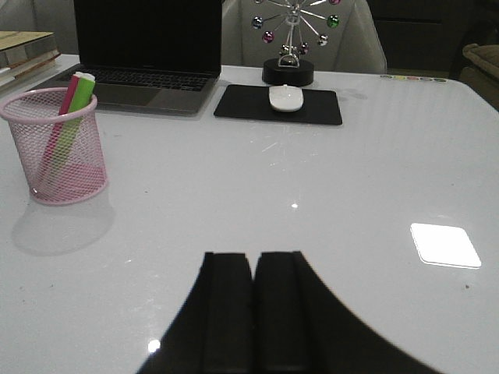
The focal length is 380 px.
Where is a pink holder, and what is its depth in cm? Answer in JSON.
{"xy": [59, 151], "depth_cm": 38.0}
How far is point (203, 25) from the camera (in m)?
0.760
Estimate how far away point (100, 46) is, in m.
0.801
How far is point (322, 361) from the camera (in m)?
0.071
